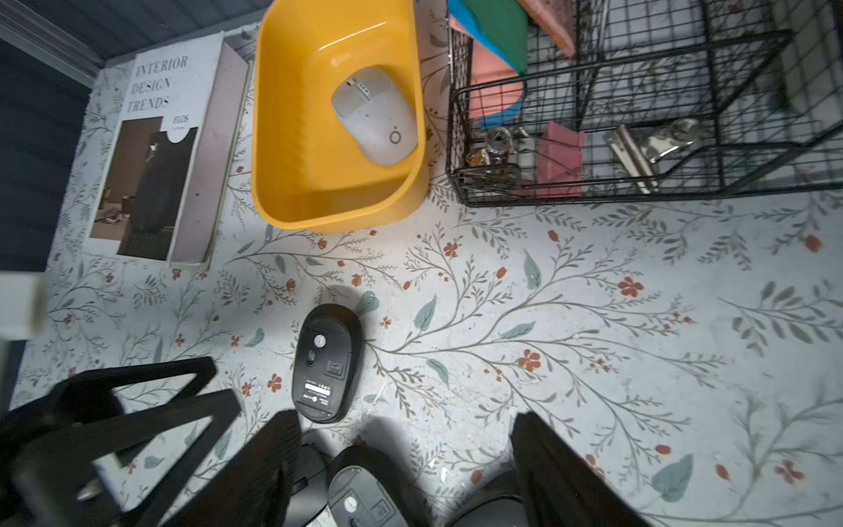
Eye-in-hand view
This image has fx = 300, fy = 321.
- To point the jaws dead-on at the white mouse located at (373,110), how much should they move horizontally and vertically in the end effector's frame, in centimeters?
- 3.5 cm to the left, 7.9 cm up
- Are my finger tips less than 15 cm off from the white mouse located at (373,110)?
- no
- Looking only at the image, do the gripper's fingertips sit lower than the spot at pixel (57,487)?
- no
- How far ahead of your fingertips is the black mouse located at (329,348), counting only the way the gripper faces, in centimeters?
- approximately 13.5 cm
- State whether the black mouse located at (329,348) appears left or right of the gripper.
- left
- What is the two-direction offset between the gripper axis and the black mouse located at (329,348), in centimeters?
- 7.1 cm to the left, 9.3 cm down
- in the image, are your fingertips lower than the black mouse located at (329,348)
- yes
